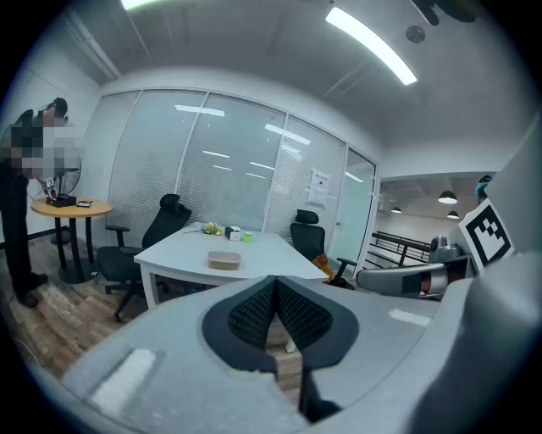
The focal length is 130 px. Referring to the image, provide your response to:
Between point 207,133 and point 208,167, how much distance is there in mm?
417

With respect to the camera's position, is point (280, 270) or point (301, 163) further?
point (301, 163)

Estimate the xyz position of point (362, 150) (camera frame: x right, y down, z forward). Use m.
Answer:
(1.645, -1.194, 1.941)

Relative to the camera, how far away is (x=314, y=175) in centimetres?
168.7

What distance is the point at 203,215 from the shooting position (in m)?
1.34

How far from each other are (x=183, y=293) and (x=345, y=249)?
2.54 meters

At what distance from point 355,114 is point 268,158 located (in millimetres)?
2096

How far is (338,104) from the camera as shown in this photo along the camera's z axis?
5.632ft

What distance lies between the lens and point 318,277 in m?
0.64

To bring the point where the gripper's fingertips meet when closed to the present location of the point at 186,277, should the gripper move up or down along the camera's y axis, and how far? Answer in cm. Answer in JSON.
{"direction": "down", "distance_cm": 21.6}

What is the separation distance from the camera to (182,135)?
1159 mm

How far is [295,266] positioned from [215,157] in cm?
137.2

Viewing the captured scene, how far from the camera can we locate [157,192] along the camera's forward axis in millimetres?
1148

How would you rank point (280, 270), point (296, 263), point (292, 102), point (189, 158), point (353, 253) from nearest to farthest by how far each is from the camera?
point (280, 270) < point (296, 263) < point (189, 158) < point (292, 102) < point (353, 253)

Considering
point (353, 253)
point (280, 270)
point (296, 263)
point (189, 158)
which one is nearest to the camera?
point (280, 270)

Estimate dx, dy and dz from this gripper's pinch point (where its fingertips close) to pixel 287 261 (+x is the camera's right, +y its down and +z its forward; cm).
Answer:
(8.7, 25.1, 69.6)

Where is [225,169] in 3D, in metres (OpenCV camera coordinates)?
(-0.534, -0.520, 1.355)

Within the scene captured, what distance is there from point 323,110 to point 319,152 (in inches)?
30.95

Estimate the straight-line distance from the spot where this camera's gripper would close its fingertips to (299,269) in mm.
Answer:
679

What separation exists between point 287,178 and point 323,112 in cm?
132.7

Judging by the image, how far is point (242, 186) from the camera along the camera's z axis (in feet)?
4.69

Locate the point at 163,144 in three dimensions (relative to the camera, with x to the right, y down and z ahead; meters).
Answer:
(-1.265, -0.819, 1.106)

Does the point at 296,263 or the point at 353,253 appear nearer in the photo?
the point at 296,263

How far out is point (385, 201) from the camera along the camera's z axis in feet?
8.04

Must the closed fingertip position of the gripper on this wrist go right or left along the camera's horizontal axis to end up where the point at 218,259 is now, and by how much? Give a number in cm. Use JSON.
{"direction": "left", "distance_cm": 25.9}

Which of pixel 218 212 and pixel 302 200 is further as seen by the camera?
pixel 302 200

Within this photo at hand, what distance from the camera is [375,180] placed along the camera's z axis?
218.3 centimetres
